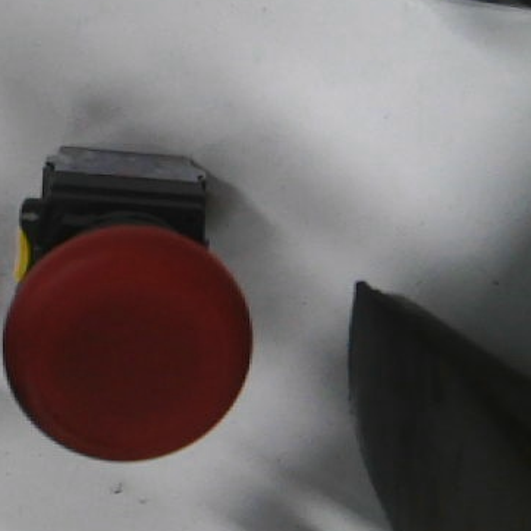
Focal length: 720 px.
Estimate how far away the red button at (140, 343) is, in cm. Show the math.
Actual span ≈ 3.8 cm
Edge pixels: (3, 343), (251, 343)
Span in the image = 251 - 3 = 248 px
Depth = focal length · actual span / span in the image = 720 · 3.8 / 248 = 11.0 cm
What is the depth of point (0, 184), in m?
0.18
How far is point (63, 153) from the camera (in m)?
0.17
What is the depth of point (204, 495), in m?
0.21
